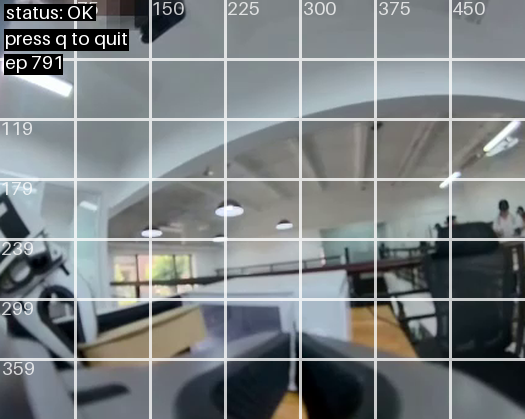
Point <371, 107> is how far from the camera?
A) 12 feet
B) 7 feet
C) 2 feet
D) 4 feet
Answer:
D)
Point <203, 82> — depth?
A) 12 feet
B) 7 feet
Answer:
B)
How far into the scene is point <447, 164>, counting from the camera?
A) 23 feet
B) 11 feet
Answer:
B)
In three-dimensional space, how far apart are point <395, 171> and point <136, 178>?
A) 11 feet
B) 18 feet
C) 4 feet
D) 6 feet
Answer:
B)
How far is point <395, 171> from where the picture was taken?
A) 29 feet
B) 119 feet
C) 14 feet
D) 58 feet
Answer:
C)
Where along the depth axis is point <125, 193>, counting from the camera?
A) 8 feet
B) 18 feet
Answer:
A)
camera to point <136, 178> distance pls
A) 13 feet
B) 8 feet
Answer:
B)
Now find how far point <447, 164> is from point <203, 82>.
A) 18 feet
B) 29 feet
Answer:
A)
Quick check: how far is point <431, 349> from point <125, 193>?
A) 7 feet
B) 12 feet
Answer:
B)
